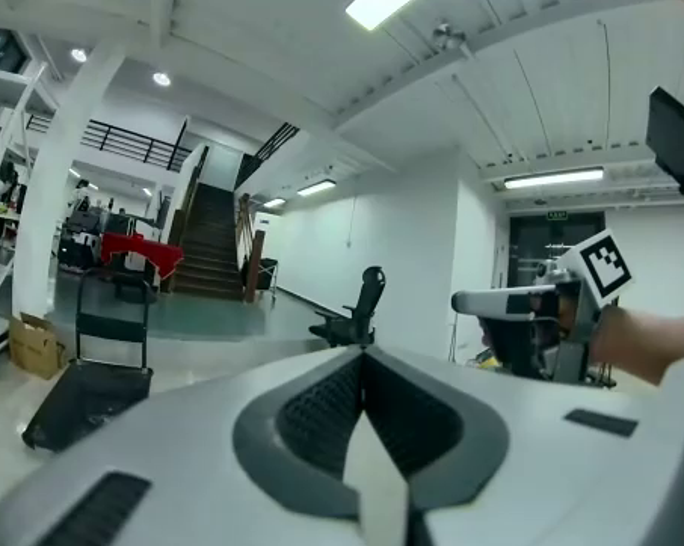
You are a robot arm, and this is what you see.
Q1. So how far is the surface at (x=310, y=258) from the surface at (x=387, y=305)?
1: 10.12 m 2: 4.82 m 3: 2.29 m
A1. 3

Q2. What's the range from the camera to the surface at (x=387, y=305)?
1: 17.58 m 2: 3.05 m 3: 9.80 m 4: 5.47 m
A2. 2

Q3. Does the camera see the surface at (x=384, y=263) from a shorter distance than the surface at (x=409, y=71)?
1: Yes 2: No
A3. 2

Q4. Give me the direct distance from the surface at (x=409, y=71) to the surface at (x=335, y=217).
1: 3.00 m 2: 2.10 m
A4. 1

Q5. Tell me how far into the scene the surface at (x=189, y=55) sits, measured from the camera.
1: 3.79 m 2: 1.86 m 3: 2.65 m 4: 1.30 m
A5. 4

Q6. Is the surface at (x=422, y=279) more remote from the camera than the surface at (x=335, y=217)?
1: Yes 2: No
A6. 2

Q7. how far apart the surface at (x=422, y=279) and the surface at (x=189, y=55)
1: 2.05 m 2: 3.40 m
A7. 2

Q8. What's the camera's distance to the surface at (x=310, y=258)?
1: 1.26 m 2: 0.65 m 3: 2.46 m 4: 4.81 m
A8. 4

